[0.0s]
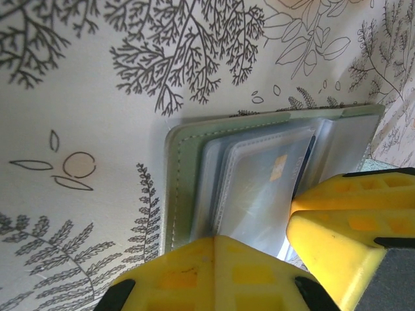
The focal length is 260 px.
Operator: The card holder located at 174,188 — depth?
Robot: ~3.2 inches.
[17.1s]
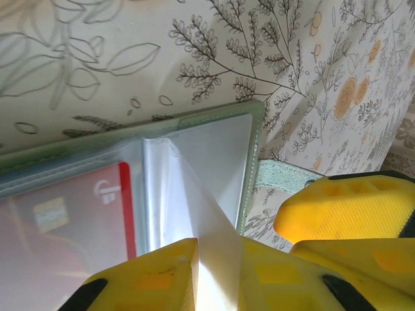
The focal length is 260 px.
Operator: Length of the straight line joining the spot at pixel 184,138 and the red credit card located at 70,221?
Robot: ~2.1 inches.
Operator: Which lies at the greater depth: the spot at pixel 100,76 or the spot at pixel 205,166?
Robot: The spot at pixel 205,166.
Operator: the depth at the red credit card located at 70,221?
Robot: ~3.3 inches.
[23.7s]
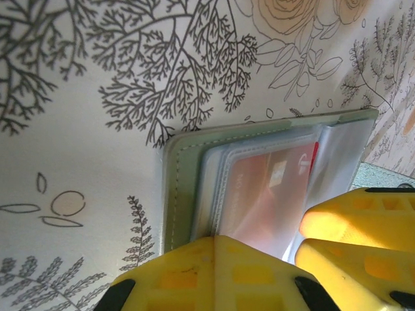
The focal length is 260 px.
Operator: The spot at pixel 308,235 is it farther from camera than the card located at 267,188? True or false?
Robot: True.
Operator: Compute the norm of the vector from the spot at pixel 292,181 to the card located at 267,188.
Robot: ~0.7 inches.
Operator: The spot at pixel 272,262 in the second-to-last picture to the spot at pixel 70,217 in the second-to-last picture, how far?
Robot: ~2.6 inches.
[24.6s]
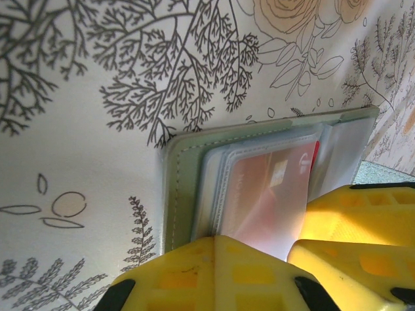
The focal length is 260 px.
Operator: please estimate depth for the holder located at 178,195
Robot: ~3.0 inches.
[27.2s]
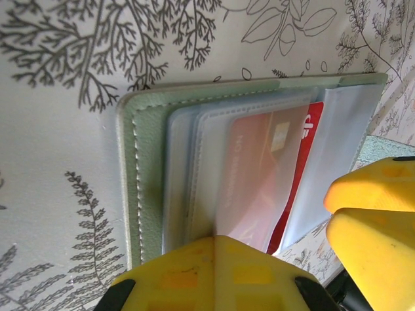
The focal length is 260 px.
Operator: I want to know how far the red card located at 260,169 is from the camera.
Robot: ~3.7 inches.
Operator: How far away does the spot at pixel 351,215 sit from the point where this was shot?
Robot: ~3.6 inches.
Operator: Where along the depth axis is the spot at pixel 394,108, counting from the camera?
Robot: ~7.8 inches.
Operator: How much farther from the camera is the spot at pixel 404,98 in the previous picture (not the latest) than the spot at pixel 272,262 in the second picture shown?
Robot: 5.2 inches.
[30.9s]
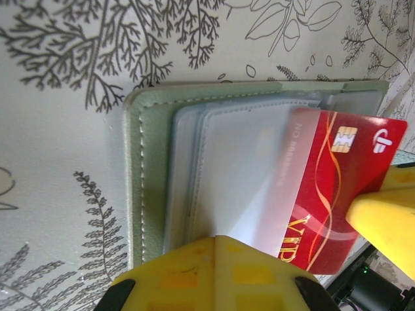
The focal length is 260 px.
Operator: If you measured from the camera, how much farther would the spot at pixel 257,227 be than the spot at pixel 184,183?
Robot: ~1.4 inches.
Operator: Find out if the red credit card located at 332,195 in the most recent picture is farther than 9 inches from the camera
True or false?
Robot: False.
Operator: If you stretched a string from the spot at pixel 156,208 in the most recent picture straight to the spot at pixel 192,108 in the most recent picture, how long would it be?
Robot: ~1.2 inches.
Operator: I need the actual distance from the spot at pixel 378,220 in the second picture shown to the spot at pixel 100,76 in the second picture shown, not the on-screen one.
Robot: ~5.0 inches.
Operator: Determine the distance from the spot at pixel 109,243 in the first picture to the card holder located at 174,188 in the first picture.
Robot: ~1.0 inches.
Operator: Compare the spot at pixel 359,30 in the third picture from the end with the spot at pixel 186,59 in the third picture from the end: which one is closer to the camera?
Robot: The spot at pixel 186,59 in the third picture from the end.
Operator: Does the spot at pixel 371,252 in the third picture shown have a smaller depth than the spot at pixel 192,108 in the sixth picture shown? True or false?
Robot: False.
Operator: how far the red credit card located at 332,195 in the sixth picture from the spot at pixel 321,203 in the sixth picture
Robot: ~0.2 inches.
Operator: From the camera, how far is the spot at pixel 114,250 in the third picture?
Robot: ~3.0 inches.
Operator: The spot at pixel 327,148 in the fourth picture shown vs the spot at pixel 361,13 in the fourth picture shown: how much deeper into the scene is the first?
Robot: ~0.8 inches.
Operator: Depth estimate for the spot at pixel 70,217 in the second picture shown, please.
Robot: ~3.3 inches.
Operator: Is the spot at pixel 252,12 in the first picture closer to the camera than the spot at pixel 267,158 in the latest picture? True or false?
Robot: True.
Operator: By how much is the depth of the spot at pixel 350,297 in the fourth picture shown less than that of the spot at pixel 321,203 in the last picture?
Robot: 1.3 inches.
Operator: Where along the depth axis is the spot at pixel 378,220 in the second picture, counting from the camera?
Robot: ~4.4 inches.
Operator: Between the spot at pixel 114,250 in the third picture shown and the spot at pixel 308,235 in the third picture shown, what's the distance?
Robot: ~3.9 inches.
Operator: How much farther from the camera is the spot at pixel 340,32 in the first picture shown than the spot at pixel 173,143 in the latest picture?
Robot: 1.5 inches.
